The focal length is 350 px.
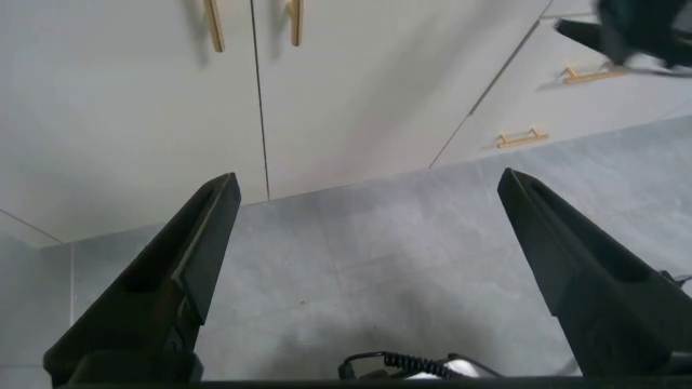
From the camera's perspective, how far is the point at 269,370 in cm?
73.3

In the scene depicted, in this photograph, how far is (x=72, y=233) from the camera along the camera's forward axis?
0.649m

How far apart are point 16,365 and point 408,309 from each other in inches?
28.72

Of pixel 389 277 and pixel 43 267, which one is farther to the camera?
pixel 389 277

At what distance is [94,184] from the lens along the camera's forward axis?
534 millimetres

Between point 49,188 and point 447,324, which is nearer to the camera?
point 49,188

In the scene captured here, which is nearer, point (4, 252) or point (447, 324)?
point (4, 252)

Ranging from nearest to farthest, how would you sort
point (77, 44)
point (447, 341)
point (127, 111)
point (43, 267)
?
point (77, 44) < point (127, 111) < point (43, 267) < point (447, 341)

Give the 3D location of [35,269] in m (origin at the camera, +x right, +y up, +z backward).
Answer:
(-0.557, -0.127, -0.623)

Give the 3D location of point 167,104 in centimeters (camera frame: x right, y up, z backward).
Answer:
(-21.9, 11.8, -43.1)

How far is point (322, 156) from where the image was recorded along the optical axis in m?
0.663

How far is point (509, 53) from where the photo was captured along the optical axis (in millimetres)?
539

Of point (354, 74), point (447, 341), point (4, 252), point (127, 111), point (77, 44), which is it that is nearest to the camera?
point (77, 44)

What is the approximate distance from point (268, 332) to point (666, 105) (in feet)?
4.383

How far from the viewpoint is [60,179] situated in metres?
0.499

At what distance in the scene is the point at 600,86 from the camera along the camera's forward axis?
78.0 centimetres

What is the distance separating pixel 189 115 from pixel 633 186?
1340mm

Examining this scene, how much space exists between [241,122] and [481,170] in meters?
0.786

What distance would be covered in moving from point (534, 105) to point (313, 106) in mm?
509

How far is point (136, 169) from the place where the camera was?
532 mm

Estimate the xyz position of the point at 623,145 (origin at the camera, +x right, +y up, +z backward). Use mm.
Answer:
(977, 189, -1198)

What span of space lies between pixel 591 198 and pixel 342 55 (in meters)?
1.037

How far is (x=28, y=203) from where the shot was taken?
20.81 inches
